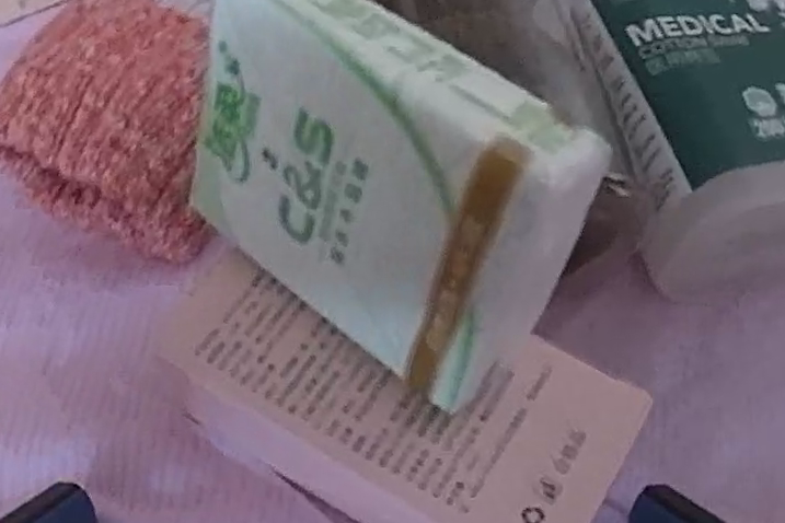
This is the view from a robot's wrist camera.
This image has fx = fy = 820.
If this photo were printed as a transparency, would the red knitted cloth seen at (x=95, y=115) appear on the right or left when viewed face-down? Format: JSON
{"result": "right"}
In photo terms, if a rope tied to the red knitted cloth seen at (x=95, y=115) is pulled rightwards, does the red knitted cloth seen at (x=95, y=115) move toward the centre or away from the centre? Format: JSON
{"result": "toward the centre"}
